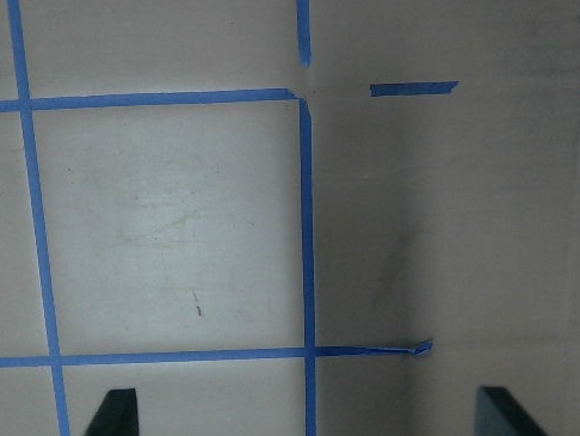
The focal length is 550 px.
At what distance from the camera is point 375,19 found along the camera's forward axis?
454mm

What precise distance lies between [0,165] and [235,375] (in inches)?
11.30

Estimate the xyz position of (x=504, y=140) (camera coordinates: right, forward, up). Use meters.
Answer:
(0.186, 0.483, 0.068)

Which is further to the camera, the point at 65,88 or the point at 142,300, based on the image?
the point at 142,300

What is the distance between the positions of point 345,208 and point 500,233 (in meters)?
0.142

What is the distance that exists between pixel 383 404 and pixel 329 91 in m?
0.302

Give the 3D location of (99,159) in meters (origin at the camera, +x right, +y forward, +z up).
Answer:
(-0.166, 0.475, 0.051)

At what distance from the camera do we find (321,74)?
46.4cm

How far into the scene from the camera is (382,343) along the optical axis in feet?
1.731

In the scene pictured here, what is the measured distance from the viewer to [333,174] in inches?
19.13

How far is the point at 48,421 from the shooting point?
537 millimetres

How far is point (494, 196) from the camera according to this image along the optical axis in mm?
496

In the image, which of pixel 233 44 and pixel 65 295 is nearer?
pixel 233 44

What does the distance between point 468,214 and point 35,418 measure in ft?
1.490

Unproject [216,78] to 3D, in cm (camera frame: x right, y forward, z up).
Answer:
(-6.2, 46.2, 11.9)

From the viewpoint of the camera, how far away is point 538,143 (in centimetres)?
48.5

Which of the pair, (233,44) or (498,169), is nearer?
(233,44)

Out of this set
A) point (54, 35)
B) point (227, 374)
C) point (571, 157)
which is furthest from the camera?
point (227, 374)

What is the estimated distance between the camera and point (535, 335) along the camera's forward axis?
0.531m

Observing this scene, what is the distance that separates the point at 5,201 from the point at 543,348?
1.683 feet

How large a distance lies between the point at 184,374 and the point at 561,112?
0.413 metres

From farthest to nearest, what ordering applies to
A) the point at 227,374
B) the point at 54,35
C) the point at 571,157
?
1. the point at 227,374
2. the point at 571,157
3. the point at 54,35

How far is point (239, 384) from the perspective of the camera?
0.533 m
